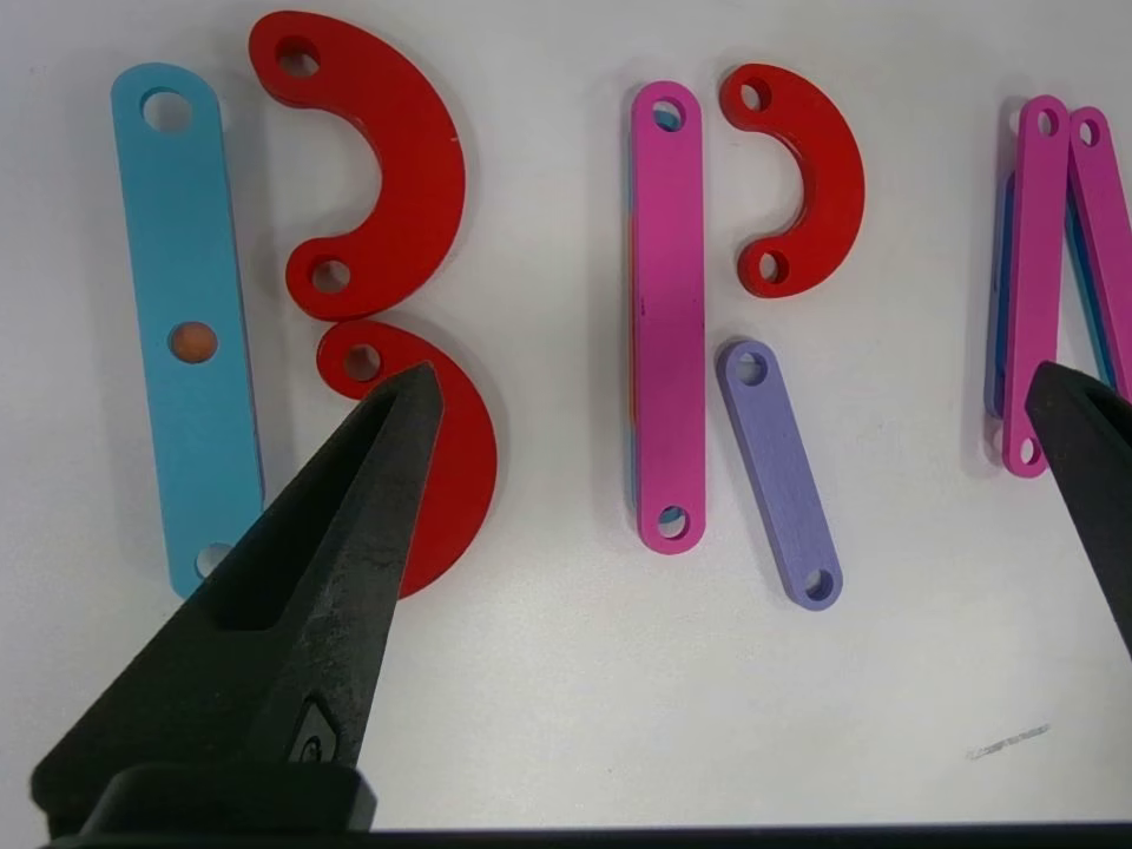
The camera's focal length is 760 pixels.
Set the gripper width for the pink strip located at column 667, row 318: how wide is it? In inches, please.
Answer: 0.8 in
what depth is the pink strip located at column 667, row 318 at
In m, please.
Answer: 0.212 m
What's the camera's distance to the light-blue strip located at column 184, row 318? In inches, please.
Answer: 6.6 in
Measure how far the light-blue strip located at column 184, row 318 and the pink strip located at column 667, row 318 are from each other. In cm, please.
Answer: 11.6 cm
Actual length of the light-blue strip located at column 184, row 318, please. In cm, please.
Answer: 10.7 cm
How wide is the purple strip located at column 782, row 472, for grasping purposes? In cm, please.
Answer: 2.0 cm
